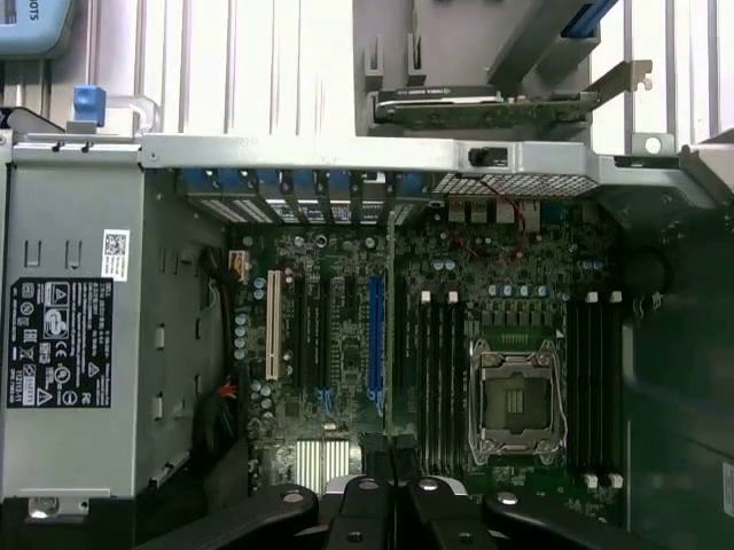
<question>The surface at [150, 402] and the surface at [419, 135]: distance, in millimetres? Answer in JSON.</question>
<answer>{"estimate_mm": 289}</answer>
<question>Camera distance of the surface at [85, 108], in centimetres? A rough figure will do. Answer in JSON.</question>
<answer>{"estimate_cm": 23}</answer>
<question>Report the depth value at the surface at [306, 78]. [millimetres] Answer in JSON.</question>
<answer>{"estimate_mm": 395}</answer>
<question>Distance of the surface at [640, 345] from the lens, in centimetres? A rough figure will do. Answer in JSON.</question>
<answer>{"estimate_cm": 35}</answer>
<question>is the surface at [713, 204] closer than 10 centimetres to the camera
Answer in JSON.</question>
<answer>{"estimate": false}</answer>
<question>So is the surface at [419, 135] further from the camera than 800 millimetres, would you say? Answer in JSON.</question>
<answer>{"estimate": false}</answer>
